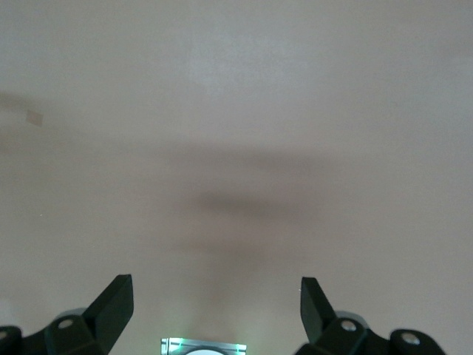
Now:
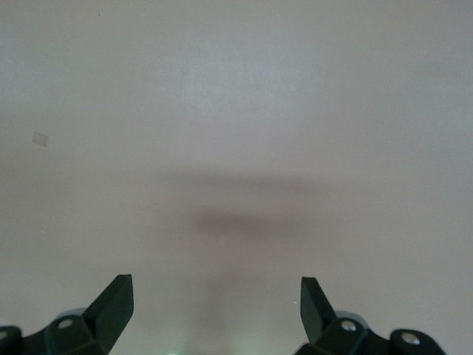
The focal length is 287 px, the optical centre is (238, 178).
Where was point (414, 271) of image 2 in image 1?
[422, 259]
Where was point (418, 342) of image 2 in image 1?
on the gripper
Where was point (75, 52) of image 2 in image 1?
[67, 21]
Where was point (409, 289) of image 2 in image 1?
[415, 278]
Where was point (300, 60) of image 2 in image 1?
[315, 34]
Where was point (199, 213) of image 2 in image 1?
[203, 198]
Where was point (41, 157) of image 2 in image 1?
[36, 136]
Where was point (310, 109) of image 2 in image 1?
[323, 90]
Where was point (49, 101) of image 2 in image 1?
[42, 76]
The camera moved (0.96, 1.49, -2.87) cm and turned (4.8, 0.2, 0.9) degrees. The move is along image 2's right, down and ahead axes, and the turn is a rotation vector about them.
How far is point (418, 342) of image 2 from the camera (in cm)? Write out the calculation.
Same point in image 1: it moves with the camera, so can't triangulate
Depth by eye ≈ 9.2 cm
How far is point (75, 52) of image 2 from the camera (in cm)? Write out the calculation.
Same point in image 1: (67, 21)
Lens distortion: small
Without the rotation = (67, 21) rotated by (-4.8, -0.2, -0.9) degrees = (70, 53)
Parallax in x = 70 − 75 = -5 px, too small to triangulate
Depth by eye ≈ 52.7 cm
